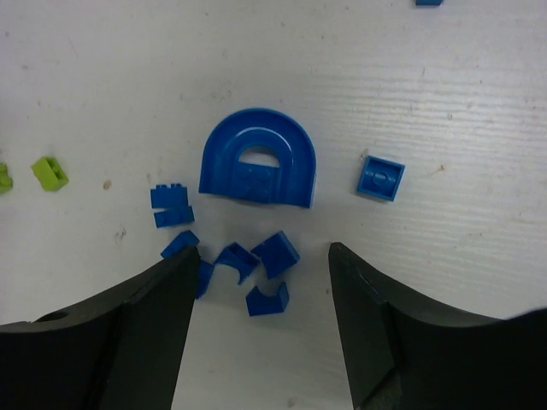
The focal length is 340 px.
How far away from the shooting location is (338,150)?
0.492 ft

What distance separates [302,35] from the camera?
149 mm

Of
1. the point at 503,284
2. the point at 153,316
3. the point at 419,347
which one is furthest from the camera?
the point at 503,284

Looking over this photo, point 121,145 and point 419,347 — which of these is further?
point 121,145

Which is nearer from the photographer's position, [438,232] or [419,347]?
[419,347]

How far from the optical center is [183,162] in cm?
16.5

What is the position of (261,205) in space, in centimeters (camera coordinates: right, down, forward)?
(-0.6, -0.1, 15.9)

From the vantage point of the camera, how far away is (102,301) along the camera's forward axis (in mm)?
85

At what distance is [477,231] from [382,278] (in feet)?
0.228

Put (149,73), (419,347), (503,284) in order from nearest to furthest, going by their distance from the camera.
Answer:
(419,347) < (503,284) < (149,73)

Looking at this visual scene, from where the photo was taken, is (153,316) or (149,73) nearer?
(153,316)

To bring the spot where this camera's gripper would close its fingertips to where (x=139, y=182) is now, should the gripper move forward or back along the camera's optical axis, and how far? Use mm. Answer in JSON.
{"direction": "forward", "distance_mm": 22}

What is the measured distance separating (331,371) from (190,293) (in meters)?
0.078

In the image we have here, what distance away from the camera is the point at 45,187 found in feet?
0.571

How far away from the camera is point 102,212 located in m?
0.177

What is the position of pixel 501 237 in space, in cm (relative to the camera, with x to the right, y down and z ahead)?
(9.4, 1.2, 14.0)

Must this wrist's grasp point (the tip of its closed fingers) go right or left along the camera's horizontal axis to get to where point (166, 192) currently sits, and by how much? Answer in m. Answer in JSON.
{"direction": "left", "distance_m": 0.047}

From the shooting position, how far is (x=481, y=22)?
0.135 meters

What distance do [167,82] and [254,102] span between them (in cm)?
4.5

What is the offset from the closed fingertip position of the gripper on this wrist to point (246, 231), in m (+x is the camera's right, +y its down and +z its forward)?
(-0.008, -0.008, 0.012)

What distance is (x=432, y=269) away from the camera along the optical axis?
14.6 centimetres

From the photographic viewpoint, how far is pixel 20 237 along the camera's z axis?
0.189m

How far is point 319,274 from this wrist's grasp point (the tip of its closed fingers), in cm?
2.9

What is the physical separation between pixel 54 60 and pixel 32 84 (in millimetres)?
19

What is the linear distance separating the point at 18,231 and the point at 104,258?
57mm

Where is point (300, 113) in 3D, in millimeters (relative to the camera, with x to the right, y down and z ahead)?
(11, -42, 152)

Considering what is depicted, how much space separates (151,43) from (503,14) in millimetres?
154
